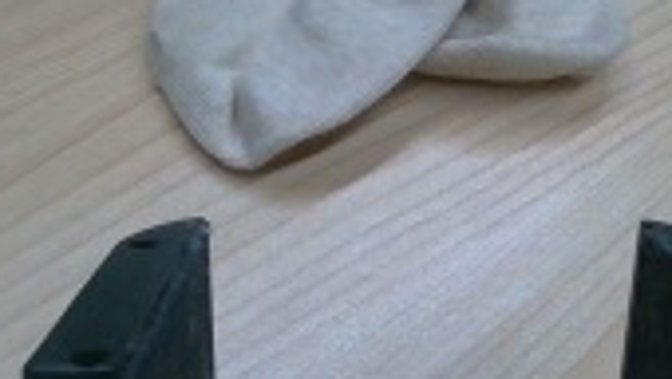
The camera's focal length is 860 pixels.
| true distance the point at <144, 254> to the point at <519, 5> | 15.0 cm |
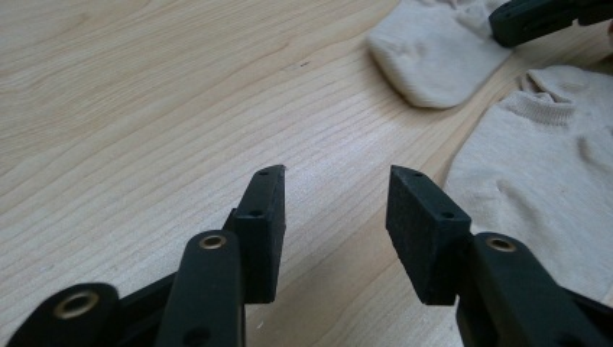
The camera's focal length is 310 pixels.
| true distance the point at <120, 220> to the point at <448, 220> | 12.9 cm |
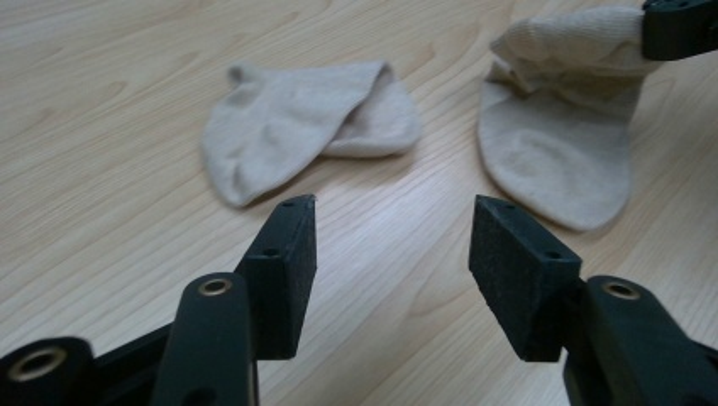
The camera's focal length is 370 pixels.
| true distance the point at <380, 202> to the point at <686, 39> | 13.9 cm |
